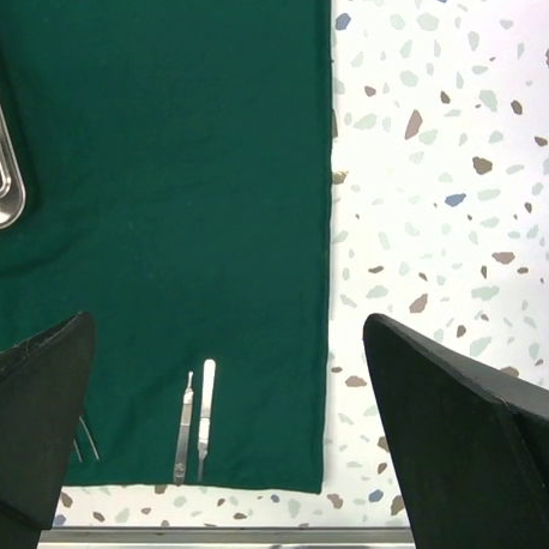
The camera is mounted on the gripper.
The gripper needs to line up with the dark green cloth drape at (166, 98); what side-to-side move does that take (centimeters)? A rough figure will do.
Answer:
left by 6 cm
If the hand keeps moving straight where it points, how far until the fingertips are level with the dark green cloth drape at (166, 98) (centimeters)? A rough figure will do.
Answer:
31 cm
